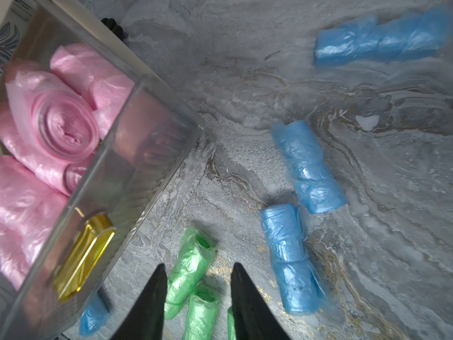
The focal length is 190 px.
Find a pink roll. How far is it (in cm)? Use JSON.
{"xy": [55, 122], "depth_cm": 10.5}
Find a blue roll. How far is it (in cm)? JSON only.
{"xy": [319, 191], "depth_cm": 20.1}
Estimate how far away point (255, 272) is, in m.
0.246
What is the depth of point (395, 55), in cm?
19.8
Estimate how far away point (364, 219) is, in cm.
20.9
